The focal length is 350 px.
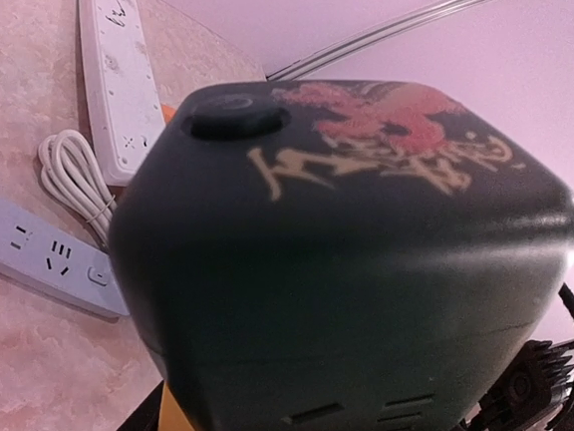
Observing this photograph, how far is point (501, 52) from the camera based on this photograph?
66.5cm

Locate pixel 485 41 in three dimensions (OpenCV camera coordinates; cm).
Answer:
(47.6, -41.6, 67.9)

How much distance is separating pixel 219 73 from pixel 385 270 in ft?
2.098

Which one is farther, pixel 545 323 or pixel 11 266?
pixel 545 323

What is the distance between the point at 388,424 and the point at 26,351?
248mm

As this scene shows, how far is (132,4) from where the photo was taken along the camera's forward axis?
0.360 meters

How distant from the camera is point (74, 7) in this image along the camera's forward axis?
1.021 feet

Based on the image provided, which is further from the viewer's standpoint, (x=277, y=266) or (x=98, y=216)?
(x=98, y=216)

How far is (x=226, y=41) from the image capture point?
2.221 ft

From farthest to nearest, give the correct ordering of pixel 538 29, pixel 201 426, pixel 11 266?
pixel 538 29, pixel 11 266, pixel 201 426

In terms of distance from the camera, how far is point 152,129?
31.6cm

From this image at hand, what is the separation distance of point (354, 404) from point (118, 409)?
0.893 ft

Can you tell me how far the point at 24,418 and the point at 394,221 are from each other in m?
0.268

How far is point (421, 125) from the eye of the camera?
50 mm

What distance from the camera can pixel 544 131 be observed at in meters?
0.631

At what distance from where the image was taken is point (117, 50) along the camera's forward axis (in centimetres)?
30.6

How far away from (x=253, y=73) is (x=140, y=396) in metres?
0.686

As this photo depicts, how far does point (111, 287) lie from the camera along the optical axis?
0.248m

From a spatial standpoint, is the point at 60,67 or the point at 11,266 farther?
the point at 60,67

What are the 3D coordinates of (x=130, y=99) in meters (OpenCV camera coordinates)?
(-0.149, -0.111, 0.301)

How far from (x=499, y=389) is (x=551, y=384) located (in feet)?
0.105

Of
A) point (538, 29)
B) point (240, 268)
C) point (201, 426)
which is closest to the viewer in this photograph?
point (240, 268)

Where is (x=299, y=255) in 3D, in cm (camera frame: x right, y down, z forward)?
(0.1, 0.4, 3.4)
